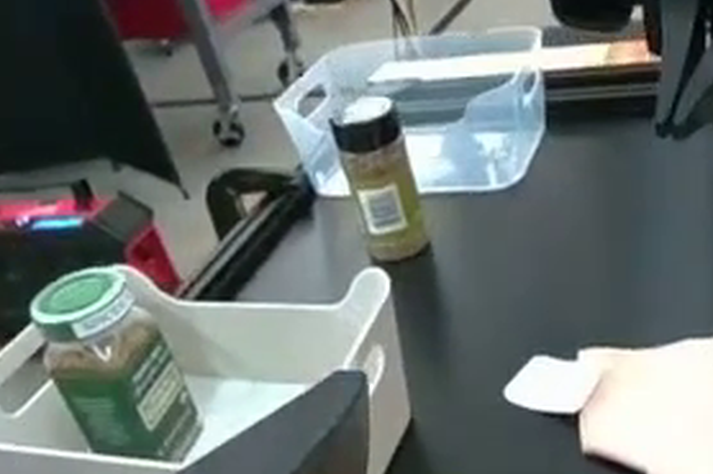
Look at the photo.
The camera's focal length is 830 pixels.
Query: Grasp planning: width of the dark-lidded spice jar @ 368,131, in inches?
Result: 1.7 in.
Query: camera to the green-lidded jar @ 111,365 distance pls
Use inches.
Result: 15.4 in.
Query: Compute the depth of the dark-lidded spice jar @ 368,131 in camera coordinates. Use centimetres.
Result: 52.6 cm.
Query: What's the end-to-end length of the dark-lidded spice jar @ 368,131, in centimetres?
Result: 10.9 cm.
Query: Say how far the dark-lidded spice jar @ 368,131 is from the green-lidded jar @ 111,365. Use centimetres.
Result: 21.4 cm.
